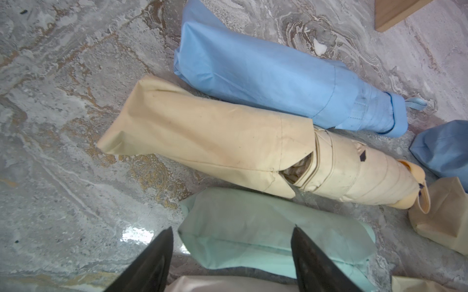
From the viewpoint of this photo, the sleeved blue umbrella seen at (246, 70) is 0.13 meters away.
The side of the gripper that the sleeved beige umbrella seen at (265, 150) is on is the right.
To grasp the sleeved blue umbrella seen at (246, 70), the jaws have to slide right.
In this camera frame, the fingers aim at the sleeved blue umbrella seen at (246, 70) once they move up.
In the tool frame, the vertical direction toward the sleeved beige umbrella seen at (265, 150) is up.
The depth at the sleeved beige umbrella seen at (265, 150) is 0.14 meters.
